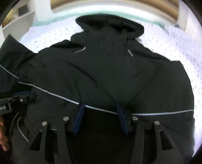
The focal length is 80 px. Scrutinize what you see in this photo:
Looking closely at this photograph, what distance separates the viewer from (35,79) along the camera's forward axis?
154 millimetres

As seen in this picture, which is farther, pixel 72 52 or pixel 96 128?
pixel 72 52

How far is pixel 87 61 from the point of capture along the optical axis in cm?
15.7

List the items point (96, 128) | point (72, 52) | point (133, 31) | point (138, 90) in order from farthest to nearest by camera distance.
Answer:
point (133, 31)
point (72, 52)
point (138, 90)
point (96, 128)

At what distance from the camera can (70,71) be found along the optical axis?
0.493ft

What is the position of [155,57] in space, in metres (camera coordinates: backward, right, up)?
(-0.159, 0.146, 0.071)

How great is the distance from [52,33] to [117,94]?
40.0cm

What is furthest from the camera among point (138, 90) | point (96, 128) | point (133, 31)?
point (133, 31)

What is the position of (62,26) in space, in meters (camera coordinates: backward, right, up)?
(-0.269, -0.186, 0.279)

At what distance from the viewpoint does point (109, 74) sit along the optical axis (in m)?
0.14

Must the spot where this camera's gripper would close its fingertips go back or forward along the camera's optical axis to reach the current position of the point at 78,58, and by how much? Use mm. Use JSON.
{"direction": "forward", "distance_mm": 34}

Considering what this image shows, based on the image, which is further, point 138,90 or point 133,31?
point 133,31

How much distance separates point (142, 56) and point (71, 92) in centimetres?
18.4

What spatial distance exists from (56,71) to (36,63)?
0.11 m

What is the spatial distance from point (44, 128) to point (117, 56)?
18.0 cm

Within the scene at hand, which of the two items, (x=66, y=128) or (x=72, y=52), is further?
(x=72, y=52)

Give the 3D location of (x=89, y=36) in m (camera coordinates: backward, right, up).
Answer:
(-0.202, -0.035, 0.146)

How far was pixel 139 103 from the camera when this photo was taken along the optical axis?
0.397ft

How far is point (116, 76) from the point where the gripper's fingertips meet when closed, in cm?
5.9

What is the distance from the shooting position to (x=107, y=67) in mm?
151

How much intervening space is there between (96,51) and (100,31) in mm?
113

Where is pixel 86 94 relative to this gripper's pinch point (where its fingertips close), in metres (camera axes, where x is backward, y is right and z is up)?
(-0.002, -0.025, 0.019)

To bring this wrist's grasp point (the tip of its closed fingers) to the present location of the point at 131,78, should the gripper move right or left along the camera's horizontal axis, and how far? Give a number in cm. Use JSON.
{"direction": "right", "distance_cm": 5.8}

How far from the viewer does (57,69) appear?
0.509 feet

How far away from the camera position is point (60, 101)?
0.12 meters

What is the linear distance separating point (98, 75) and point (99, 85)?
0.068ft

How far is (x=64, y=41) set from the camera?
19.2 cm
